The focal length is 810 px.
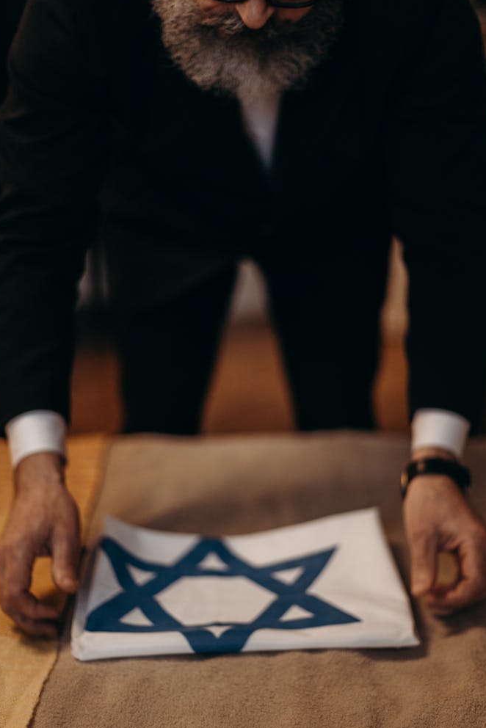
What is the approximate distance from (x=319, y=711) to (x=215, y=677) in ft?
0.32

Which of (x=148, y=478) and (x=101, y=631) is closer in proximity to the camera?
(x=101, y=631)

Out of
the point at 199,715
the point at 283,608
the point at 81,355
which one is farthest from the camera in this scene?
the point at 81,355

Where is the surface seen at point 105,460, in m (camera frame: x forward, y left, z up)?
(1.09, 0.19, -0.13)

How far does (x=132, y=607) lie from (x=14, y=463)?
19cm

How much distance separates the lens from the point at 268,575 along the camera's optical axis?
2.79 feet

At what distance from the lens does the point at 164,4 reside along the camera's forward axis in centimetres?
81

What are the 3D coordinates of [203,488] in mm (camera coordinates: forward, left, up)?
(1034, 50, -159)

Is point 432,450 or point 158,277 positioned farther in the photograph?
point 158,277

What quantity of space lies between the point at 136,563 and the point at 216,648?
0.53ft

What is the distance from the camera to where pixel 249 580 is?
842mm

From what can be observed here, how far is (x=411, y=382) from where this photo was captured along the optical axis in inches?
37.2

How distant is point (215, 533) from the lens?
0.95m

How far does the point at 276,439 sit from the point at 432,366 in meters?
0.30

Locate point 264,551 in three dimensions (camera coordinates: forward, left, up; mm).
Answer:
(894, -24, -208)

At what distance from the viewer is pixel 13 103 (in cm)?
83

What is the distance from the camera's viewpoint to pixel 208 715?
0.67 metres

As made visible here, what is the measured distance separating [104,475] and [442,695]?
0.53 meters

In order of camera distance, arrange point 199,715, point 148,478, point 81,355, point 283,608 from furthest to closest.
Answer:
point 81,355
point 148,478
point 283,608
point 199,715

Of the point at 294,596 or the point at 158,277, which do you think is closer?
the point at 294,596

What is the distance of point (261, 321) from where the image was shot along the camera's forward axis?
290 cm

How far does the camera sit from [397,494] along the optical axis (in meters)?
1.01

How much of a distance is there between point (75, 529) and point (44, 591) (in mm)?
98
